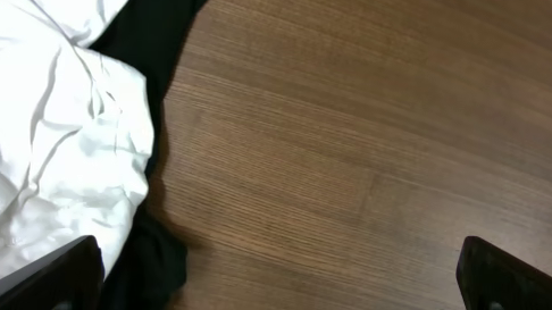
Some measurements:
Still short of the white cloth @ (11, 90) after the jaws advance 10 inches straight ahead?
nope
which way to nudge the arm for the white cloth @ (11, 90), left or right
Left, as far as I can tell.
